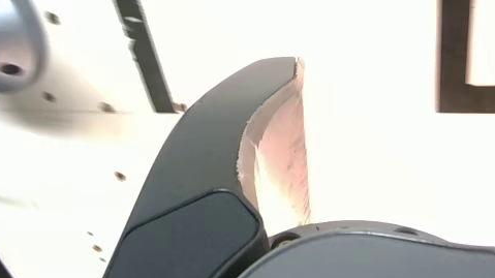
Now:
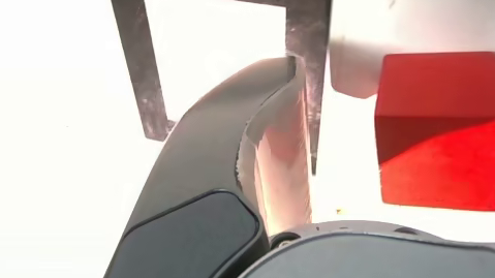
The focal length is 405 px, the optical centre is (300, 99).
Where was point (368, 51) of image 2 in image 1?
out of view
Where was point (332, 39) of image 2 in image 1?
out of view
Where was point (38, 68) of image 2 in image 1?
[333, 60]
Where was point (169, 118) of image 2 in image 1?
[472, 83]
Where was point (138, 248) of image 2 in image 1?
on the gripper
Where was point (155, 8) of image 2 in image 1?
out of view
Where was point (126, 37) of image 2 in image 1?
[446, 5]
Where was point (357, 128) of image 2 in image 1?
out of view
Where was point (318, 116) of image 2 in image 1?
out of view
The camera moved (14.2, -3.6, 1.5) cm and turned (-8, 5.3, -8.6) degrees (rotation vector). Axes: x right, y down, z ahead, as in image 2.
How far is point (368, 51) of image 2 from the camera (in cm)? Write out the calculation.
Match in image 1: out of view, so can't triangulate
Estimated depth ≈ 15.6 cm
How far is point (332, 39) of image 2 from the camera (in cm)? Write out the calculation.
Match in image 1: out of view, so can't triangulate
Estimated depth ≈ 15.7 cm
